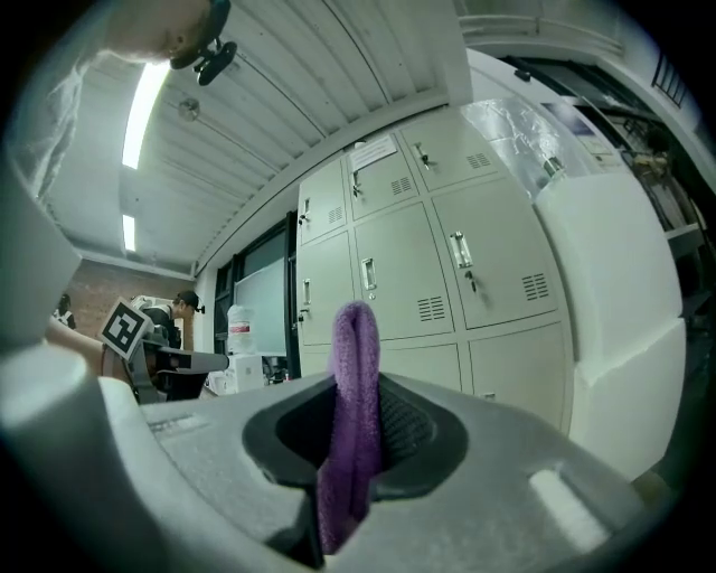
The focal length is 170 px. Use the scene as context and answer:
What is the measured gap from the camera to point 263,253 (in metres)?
2.59

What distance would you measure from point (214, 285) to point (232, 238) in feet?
5.66

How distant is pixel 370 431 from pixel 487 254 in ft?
1.64

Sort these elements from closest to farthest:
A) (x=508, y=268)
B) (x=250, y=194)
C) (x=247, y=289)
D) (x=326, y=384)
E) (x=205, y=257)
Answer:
(x=326, y=384), (x=508, y=268), (x=250, y=194), (x=247, y=289), (x=205, y=257)

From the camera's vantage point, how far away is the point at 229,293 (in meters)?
2.84

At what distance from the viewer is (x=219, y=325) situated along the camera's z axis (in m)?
3.08

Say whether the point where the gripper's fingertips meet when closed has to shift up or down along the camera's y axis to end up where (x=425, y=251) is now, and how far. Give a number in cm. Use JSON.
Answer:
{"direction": "up", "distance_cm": 16.1}

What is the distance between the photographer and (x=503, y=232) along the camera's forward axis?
1.245ft

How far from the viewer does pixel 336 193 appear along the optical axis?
72.3cm

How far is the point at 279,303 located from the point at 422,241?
2042mm

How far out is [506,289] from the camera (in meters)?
0.36

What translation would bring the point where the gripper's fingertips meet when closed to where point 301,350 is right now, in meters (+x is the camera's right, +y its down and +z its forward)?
(-0.232, 0.214, 0.557)

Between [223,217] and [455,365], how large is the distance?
138.73 inches

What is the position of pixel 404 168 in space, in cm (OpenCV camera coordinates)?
(17.7, -46.0, 56.8)

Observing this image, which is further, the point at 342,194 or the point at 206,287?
the point at 206,287

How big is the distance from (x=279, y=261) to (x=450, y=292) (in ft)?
7.49

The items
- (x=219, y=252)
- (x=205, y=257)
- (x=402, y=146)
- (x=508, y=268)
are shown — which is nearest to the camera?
(x=508, y=268)

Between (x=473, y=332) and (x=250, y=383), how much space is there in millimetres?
1799

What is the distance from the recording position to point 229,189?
1836 mm

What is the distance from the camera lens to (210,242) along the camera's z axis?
288.9cm

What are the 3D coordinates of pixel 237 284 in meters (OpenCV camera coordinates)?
(-2.345, -0.041, 2.876)

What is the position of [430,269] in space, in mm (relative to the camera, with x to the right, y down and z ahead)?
(208, -52, 472)

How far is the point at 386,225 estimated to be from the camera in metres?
0.57

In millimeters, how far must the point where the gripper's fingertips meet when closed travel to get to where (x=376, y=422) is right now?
39

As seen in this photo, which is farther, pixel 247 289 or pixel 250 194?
pixel 247 289

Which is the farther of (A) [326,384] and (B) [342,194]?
(B) [342,194]

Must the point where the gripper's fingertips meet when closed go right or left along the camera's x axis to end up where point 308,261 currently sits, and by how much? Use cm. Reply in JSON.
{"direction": "left", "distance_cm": 21.7}
